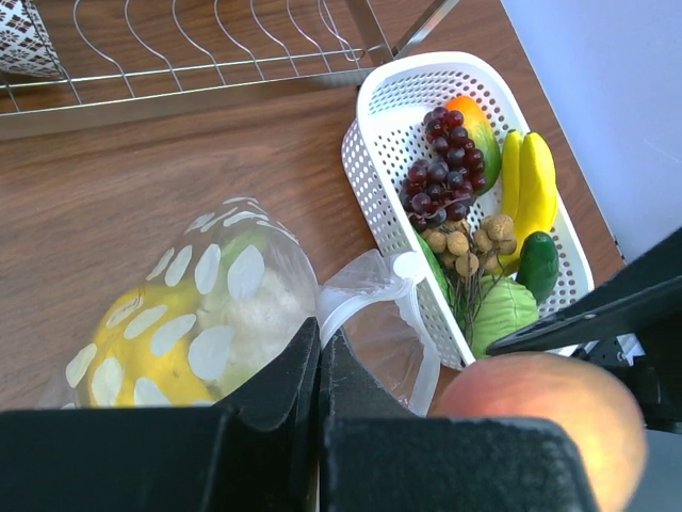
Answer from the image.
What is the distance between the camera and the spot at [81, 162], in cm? The depth is 33.9 cm.
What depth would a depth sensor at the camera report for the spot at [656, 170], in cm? Its depth is about 67.2 cm.
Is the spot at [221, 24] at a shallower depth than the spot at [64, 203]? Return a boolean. False
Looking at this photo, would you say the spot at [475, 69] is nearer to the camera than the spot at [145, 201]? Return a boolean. False
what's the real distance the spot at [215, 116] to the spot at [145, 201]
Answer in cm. Around 11.1 cm, point to point.
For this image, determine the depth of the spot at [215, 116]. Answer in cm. Somewhere near 40.5 cm.
